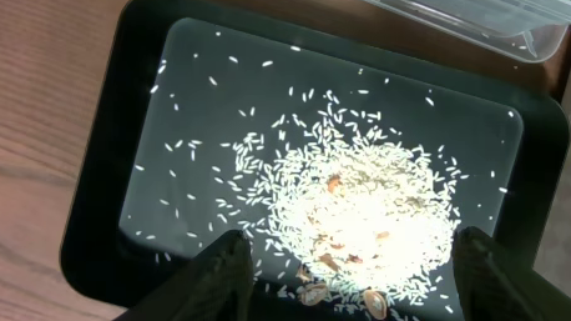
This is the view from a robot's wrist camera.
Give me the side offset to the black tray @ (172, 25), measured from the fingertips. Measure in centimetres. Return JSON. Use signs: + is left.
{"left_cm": 11.6}
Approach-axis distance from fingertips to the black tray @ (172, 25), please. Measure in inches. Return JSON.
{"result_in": 7.6}
